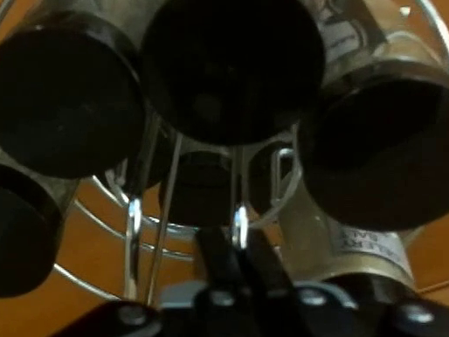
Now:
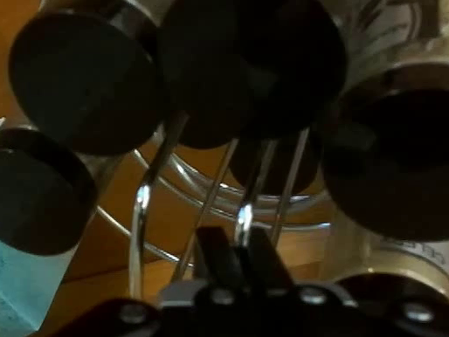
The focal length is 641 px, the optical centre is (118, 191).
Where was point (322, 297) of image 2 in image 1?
on the gripper
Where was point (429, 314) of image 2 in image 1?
on the gripper
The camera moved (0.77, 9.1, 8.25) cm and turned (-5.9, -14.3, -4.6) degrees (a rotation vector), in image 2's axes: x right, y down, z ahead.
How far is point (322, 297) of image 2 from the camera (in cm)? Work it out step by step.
Same point in image 1: it moves with the camera, so can't triangulate
Estimated depth ≈ 12.7 cm
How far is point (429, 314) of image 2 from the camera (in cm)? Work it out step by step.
Same point in image 1: it moves with the camera, so can't triangulate
Estimated depth ≈ 11.9 cm
